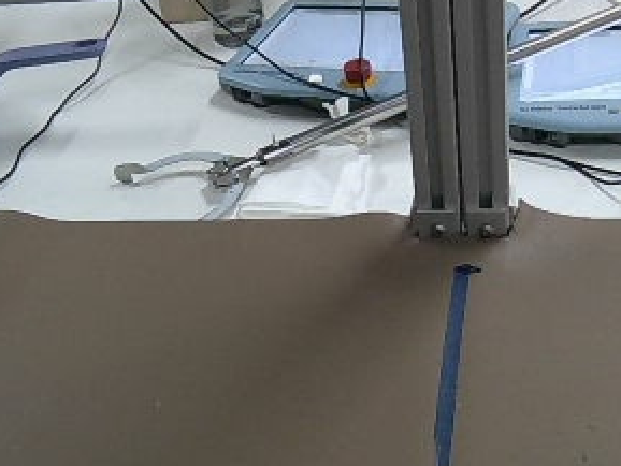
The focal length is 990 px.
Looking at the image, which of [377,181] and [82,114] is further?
[82,114]

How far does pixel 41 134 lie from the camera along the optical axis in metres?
1.116

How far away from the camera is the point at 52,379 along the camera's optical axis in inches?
24.35

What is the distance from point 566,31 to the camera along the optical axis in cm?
100.6

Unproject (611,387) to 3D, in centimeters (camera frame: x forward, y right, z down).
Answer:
(54.6, 16.7, 8.6)

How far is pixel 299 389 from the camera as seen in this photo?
0.579 meters

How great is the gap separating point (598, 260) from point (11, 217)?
1.450 feet

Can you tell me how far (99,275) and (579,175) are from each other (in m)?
0.449

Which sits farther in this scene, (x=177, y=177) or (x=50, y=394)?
(x=177, y=177)

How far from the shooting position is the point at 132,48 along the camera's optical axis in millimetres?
1269

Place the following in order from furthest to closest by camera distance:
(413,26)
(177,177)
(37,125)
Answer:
1. (37,125)
2. (177,177)
3. (413,26)

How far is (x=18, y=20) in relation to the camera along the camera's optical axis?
1402mm

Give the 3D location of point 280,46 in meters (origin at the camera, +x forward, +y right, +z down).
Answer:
(1.146, -0.034, -0.214)

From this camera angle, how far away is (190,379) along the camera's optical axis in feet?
1.971

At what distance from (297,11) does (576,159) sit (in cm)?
44.7

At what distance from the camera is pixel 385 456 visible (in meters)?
0.528

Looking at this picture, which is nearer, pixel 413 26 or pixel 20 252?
pixel 413 26

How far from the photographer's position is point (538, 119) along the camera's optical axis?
937mm

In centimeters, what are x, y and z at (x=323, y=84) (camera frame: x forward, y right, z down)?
(104.8, 1.4, -15.6)

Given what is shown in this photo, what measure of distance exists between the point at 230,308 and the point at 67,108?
1.942 ft

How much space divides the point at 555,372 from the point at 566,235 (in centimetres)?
13.2

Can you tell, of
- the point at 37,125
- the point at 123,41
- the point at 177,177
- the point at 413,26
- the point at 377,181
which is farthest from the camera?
the point at 123,41

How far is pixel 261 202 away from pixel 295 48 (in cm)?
28.1
